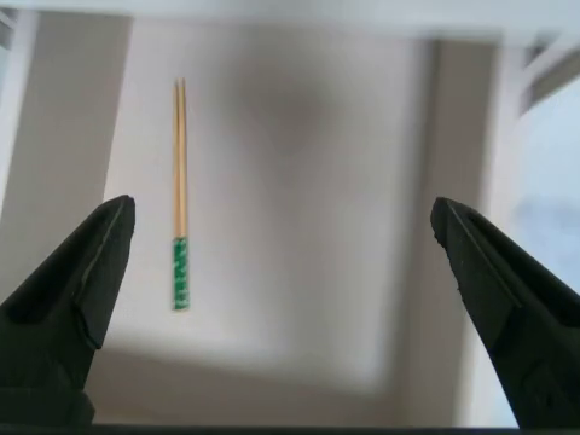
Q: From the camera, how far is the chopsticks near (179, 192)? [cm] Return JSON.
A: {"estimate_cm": 39.4}
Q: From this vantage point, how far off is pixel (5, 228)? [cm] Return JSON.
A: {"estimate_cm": 26.4}
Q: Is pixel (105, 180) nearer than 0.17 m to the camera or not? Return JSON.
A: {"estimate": false}
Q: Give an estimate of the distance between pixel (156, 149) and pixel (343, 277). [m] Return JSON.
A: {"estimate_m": 0.228}
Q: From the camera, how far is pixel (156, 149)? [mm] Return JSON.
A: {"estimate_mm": 396}
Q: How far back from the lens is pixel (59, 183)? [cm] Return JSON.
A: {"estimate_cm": 32.1}
